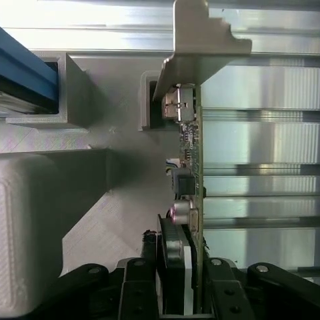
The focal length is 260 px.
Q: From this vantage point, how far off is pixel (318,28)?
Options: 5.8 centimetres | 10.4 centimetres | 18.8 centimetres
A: 18.8 centimetres
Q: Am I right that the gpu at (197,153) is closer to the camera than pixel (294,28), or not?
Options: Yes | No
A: Yes
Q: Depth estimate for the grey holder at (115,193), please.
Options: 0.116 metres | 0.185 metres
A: 0.185 metres
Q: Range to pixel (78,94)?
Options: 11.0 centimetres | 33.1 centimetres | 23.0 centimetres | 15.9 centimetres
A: 15.9 centimetres
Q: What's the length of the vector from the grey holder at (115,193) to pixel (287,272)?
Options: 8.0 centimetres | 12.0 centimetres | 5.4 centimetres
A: 12.0 centimetres
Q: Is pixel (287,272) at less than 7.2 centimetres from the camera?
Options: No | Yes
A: No
